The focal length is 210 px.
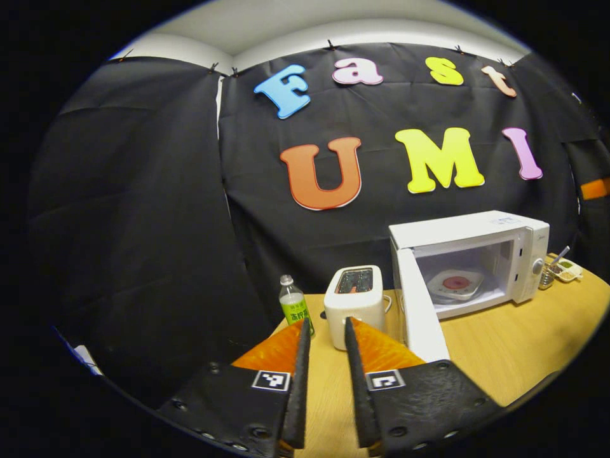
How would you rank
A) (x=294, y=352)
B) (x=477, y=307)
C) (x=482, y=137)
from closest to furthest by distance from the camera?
1. (x=294, y=352)
2. (x=477, y=307)
3. (x=482, y=137)

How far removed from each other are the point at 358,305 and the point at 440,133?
75.2 cm

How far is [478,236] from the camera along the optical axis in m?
0.283

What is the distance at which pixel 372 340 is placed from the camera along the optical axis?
100 millimetres

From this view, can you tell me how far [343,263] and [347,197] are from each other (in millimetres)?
264

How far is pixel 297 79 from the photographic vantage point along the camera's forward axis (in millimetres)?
660

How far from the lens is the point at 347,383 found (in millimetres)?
269

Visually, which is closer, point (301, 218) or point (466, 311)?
point (466, 311)

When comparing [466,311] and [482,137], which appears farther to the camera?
[482,137]

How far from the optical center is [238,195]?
2.415 ft

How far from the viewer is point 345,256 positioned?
0.700 meters

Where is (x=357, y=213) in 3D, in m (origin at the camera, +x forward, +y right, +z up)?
(0.684, 0.181, 0.062)

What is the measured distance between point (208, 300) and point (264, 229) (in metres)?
0.365

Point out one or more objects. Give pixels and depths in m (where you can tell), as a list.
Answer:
- white microwave (467, 254)
- table (518, 350)
- white toaster (354, 302): 0.336 m
- round red food (460, 283): 0.406 m
- green-labelled bottle (293, 304): 0.408 m

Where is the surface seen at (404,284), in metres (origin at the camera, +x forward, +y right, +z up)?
(0.221, 0.122, -0.078)

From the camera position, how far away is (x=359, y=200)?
0.680m

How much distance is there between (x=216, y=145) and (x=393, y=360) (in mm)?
866

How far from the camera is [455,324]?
32.5 centimetres
